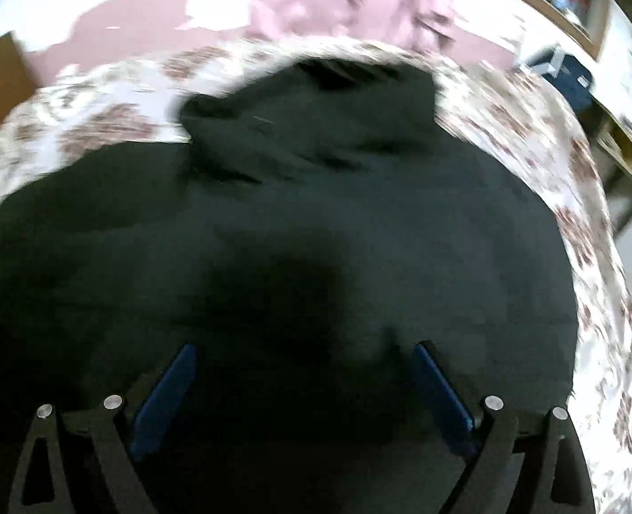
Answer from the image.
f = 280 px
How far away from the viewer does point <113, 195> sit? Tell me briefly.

It's about 22.0 cm away.

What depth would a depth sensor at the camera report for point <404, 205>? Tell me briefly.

About 20.0 cm from the camera.

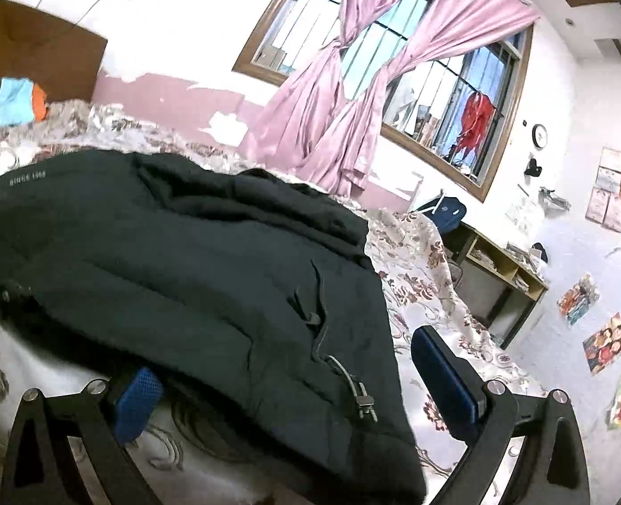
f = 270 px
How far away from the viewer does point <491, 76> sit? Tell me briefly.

It's about 136.5 cm away.

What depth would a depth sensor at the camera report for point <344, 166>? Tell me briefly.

About 133.9 cm from the camera.

